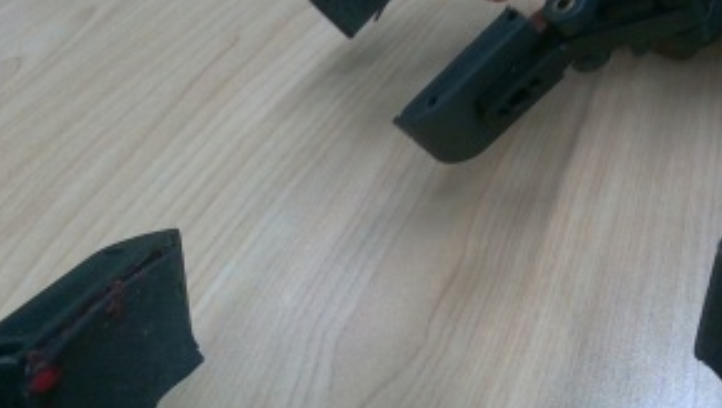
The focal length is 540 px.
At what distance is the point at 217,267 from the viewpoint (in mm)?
169

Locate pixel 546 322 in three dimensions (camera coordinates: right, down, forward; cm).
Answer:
(5.1, 3.3, 14.4)

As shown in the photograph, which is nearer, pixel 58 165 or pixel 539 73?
pixel 539 73

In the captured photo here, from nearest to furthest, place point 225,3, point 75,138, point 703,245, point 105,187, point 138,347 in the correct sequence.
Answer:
point 138,347 < point 703,245 < point 105,187 < point 75,138 < point 225,3

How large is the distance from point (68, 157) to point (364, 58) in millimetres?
126

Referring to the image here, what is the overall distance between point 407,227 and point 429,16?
0.439ft

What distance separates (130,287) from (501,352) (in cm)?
9.8

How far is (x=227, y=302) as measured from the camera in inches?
6.31

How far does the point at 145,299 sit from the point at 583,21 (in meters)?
0.109

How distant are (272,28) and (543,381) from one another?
20.7 cm

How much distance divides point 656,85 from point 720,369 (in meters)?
0.159

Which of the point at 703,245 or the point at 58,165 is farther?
the point at 58,165

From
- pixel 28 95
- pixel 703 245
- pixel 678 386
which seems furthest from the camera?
pixel 28 95

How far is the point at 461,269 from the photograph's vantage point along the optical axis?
15.9 centimetres

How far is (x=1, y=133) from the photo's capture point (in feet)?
0.754

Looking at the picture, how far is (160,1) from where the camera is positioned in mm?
299

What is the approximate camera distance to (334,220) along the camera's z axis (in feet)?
0.585

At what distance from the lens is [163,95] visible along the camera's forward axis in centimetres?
23.7

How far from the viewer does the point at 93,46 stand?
10.71 inches

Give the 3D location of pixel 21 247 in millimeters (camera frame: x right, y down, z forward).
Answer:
(-112, 15, 184)

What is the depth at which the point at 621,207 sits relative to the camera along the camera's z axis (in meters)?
0.170

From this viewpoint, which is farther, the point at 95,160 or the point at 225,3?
the point at 225,3

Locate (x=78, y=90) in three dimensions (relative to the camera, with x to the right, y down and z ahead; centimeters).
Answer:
(-12.3, -4.9, 24.6)
